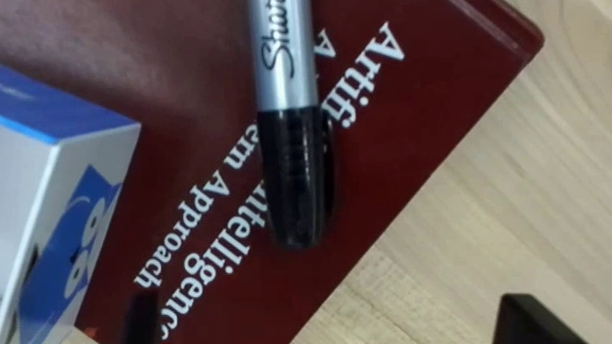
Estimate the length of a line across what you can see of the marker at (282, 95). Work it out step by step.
Physical size ≈ 2.0 cm
Opposite edges: (256, 99), (317, 92)
Apparent size = sqrt((317 - 256)^2 + (99 - 92)^2) = 61 px
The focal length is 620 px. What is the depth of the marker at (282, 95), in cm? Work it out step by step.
Depth = focal length * physical size / apparent size = 620 * 2.0 / 61 = 20.3 cm
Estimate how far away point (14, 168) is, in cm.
24.0
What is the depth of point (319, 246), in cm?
23.9
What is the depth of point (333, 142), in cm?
22.0
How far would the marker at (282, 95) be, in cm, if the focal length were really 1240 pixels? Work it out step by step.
Depth = focal length * physical size / apparent size = 1240 * 2.0 / 61 = 40.7 cm
